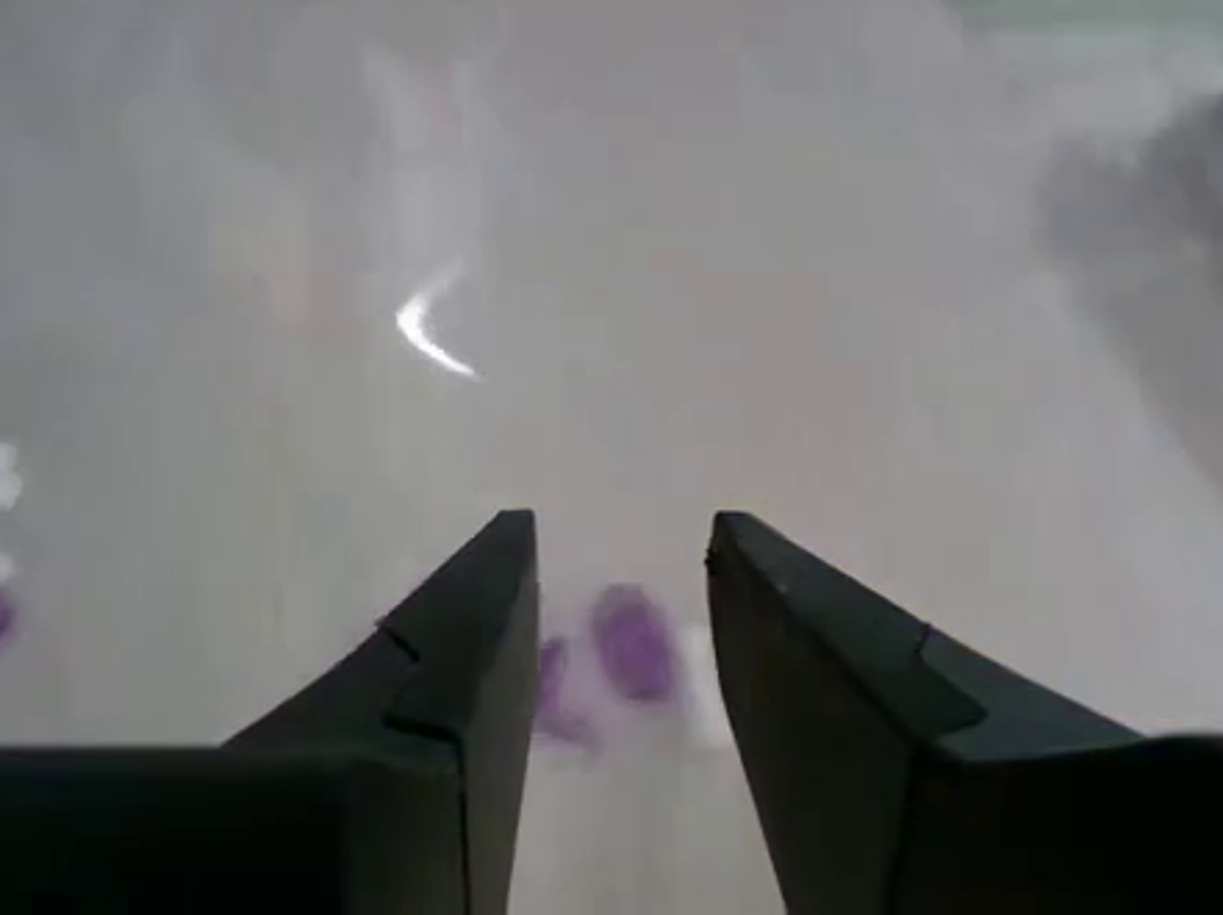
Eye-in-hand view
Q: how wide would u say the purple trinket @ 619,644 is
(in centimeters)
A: 1.5 centimeters
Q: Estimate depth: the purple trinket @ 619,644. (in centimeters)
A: 18.6 centimeters
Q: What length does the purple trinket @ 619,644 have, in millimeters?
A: 24 millimeters
